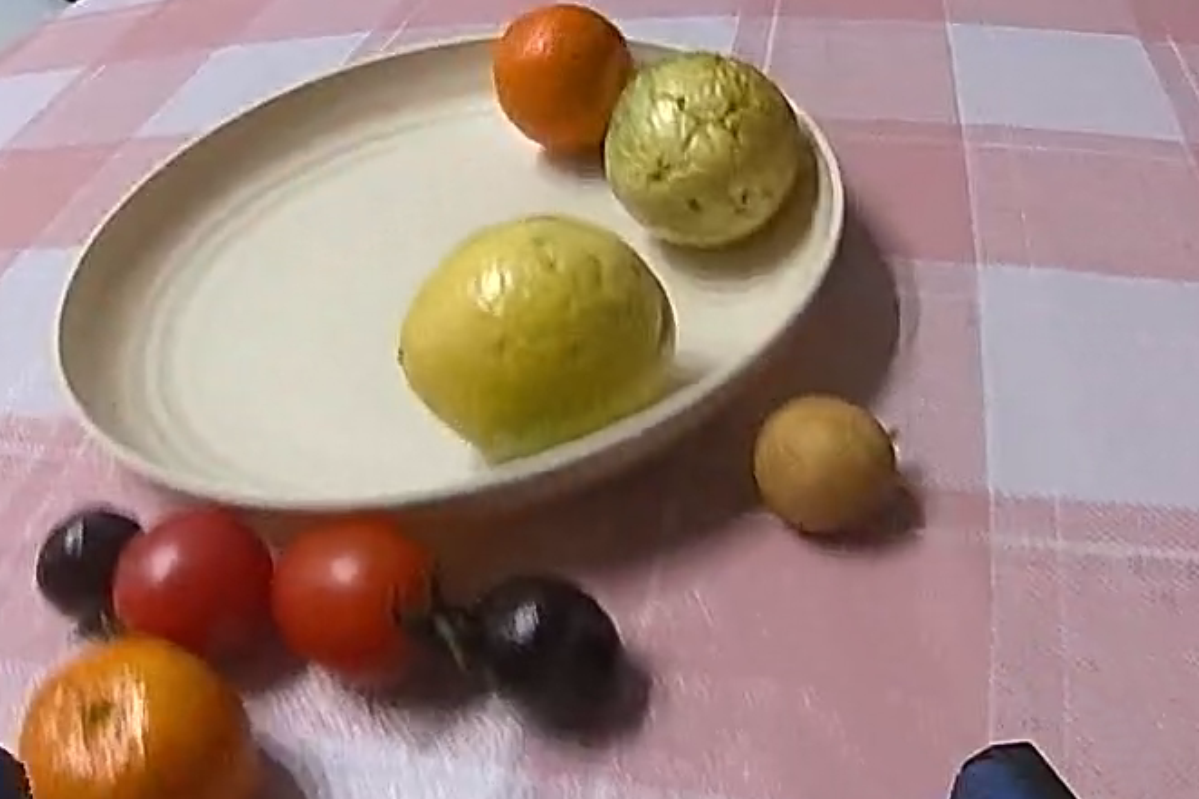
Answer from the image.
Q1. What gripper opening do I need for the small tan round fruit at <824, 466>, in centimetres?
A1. 2.6 cm

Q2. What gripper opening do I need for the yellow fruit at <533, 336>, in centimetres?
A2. 5.0 cm

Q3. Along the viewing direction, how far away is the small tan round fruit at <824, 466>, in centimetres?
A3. 19.4 cm

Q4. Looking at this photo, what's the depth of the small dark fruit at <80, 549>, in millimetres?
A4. 211 mm

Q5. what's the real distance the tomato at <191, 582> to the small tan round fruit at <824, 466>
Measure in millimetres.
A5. 117 mm

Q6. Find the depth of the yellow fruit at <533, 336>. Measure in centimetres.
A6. 19.7 cm

